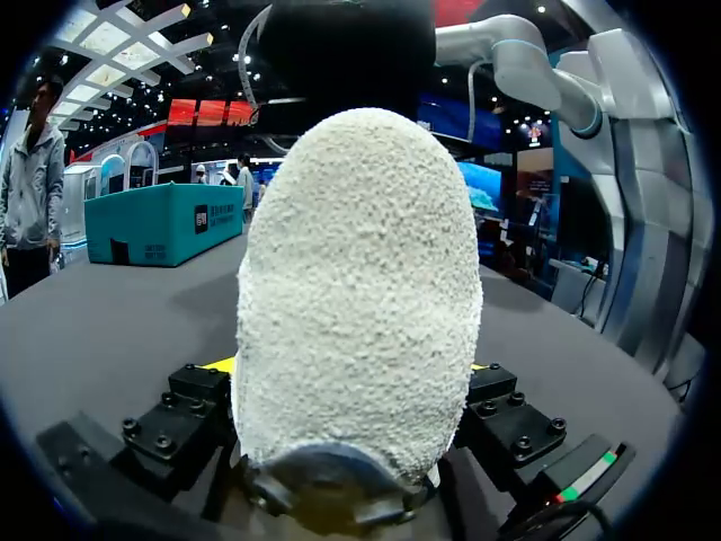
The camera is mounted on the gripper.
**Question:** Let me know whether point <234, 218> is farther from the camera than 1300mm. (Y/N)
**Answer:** N

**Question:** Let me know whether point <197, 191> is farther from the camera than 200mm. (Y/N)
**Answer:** Y

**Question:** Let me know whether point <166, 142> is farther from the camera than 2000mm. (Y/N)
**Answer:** Y

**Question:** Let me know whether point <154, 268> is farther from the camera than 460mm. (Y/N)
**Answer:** N

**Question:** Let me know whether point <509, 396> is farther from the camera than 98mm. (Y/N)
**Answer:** N

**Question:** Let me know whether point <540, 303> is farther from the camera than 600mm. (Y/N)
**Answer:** N

